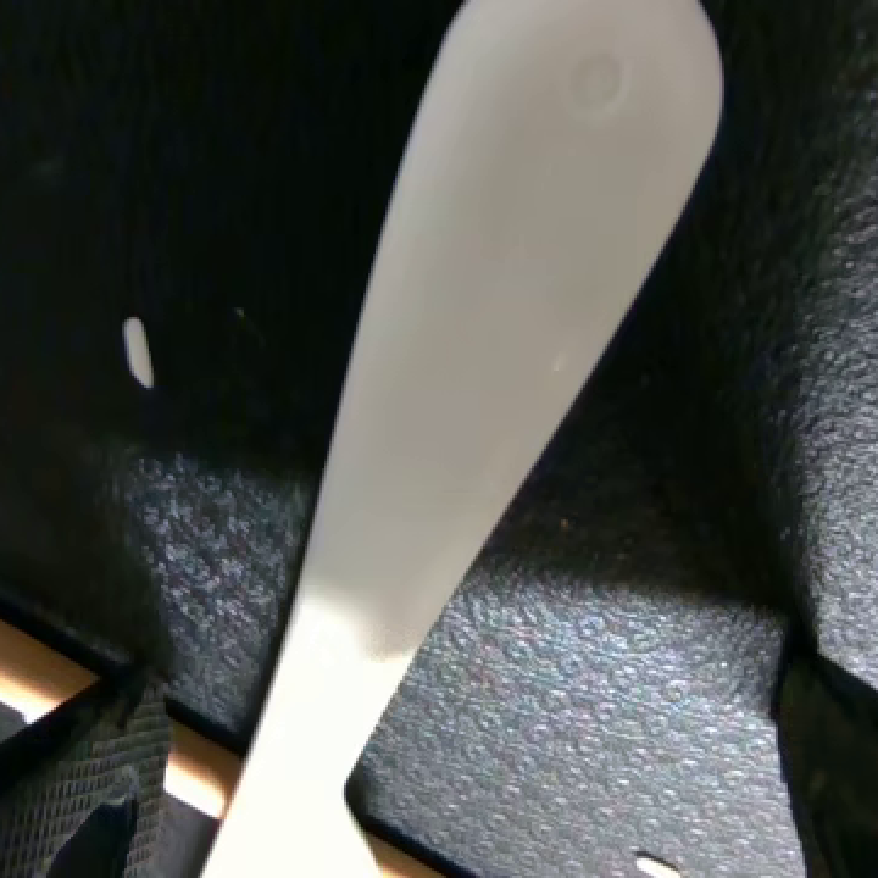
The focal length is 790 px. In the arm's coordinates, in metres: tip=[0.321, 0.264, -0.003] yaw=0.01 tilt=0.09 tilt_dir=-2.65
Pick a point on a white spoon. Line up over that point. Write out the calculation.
White spoon: at (559, 145)
Going straight down, the gripper lands at: (475, 693)
Gap right in the image ≈ 0.008 m
Gap up in the image ≈ 0.066 m
Image right, in the arm's axes = (cos(yaw), sin(yaw)) = (cos(0.01), sin(0.01)) = (1.000, 0.010)
Image up, in the arm's axes = (-sin(yaw), cos(yaw)) = (-0.010, 1.000)
Move = gap right · image right + gap up · image up = 0.008 · (1.000, 0.010) + 0.066 · (-0.010, 1.000) = (0.007, 0.066) m
Target = tip + move = (0.321, 0.264) + (0.007, 0.066) = (0.328, 0.330) m
Distance to move = √(0.007² + 0.066²) = 0.066 m
Already lined up (within 0.02 m)? 0.066 ≥ 0.02, so no
